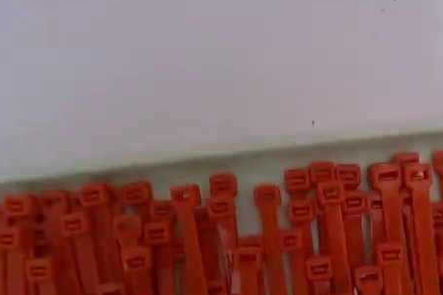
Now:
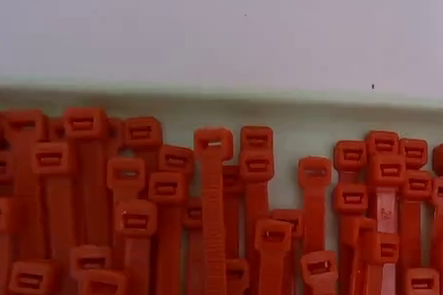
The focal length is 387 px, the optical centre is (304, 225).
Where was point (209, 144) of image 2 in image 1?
[183, 196]
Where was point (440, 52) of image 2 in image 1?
[368, 85]
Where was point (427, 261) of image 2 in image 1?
[370, 260]
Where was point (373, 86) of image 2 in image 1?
[313, 122]
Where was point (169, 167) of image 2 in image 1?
[158, 216]
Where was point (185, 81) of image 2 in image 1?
[164, 146]
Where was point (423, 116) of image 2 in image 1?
[353, 145]
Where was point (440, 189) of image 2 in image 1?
[374, 202]
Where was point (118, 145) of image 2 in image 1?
[120, 205]
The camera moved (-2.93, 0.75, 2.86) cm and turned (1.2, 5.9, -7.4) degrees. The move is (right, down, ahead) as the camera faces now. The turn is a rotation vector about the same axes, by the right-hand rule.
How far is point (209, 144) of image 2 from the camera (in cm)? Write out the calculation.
In image 1: (183, 196)
Lens distortion: small
Corrected for the turn = (183, 196) rotated by (-1.2, -5.9, 7.4) degrees = (142, 185)
Parallax in x = 142 - 209 = -67 px
Pixels from centre = 142 - 304 = -162 px
Depth = (focal length · move right - pixels from centre · move ahead) / parallax = (387 · (-2.93) - (-162) · 2.86) / (-67) = (-1133.91 - (-463.32)) / (-67) = -670.59 / (-67) = 10.0 cm
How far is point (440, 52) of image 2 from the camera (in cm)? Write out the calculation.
In image 1: (368, 85)
Lens distortion: small
Corrected for the turn = (368, 85) rotated by (-1.2, -5.9, 7.4) degrees = (344, 103)
Parallax in x = 344 - 440 = -96 px
Pixels from centre = 344 - 304 = 40 px
Depth = (focal length · move right - pixels from centre · move ahead) / parallax = (387 · (-2.93) - 40 · 2.86) / (-96) = (-1133.91 - 114.4) / (-96) = -1248.31 / (-96) = 13.0 cm
